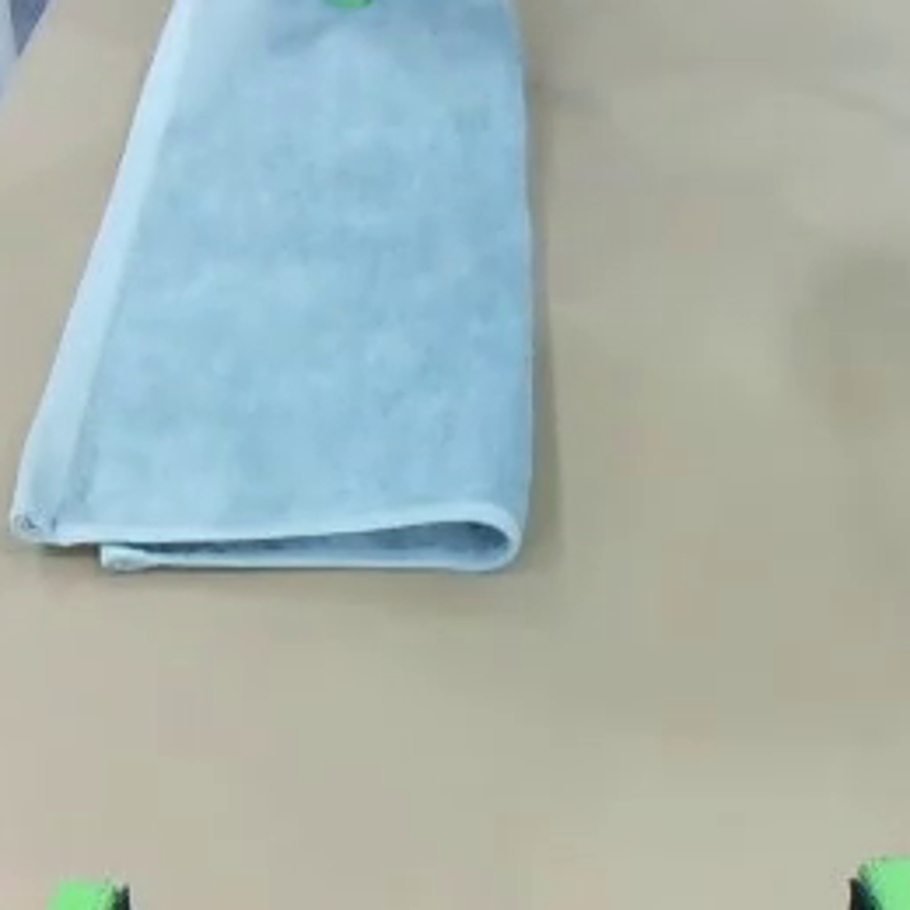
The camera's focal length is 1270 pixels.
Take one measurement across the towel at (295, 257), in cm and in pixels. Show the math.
Actual size: about 18.7 cm
Opposite edges: (92, 257), (530, 257)
Apparent size = 530 - 92 = 438 px
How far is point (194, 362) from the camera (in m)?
0.486
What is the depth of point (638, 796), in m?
0.397
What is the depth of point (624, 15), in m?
0.660
